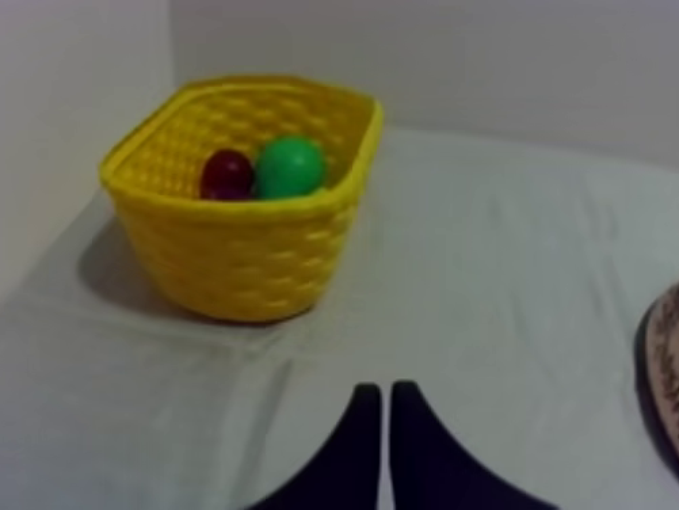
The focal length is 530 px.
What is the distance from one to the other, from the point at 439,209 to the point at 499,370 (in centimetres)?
20.0

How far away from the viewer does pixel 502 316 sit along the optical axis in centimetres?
38.0

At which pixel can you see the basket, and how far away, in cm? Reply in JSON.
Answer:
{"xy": [244, 251], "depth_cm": 31.5}

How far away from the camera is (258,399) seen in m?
0.330

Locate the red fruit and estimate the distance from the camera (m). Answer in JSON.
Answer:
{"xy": [229, 174], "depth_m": 0.467}

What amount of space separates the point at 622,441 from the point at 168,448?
11.30 inches

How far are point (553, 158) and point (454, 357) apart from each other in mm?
337

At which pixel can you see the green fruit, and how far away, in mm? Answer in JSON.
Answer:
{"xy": [290, 164], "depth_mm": 433}

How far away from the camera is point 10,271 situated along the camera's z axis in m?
0.404

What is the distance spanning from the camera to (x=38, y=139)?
427 millimetres

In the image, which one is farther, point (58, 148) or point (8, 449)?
point (58, 148)

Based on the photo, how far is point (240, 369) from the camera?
13.78 inches

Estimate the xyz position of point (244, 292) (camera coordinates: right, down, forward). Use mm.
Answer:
(-63, 25, 346)

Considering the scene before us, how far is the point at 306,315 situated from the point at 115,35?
0.396 meters

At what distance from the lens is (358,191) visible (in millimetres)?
343

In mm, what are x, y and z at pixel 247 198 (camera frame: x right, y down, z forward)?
(-84, -51, 470)

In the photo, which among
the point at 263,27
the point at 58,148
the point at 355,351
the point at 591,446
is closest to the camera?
the point at 591,446

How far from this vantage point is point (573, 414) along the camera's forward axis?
0.305 meters

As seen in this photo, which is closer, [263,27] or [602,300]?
[602,300]

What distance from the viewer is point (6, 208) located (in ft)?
1.296
